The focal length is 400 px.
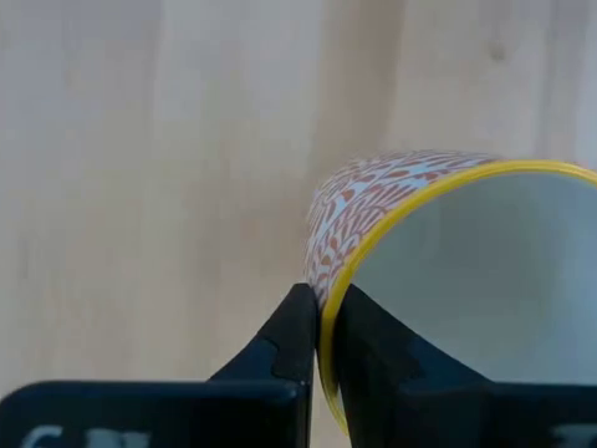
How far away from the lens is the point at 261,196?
0.242 metres

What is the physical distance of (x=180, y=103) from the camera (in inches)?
9.22

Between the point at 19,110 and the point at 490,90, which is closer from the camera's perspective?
the point at 19,110

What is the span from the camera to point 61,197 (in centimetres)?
22.8

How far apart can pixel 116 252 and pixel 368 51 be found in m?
0.193

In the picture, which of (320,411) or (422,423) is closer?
(422,423)

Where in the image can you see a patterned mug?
[467, 274]

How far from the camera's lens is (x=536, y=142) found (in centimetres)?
26.1

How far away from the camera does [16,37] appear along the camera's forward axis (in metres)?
0.222

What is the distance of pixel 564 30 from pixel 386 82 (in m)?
0.121

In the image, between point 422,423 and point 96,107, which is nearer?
point 422,423

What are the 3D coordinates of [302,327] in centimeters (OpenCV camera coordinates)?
(0.1, 2.0, 7.7)

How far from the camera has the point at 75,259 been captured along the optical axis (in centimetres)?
23.1

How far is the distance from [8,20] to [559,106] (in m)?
0.336

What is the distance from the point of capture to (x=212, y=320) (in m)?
0.242

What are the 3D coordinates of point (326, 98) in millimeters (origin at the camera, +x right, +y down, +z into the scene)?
(17, -75, 244)

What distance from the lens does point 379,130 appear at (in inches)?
9.79

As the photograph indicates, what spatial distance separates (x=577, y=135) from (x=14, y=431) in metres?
0.318
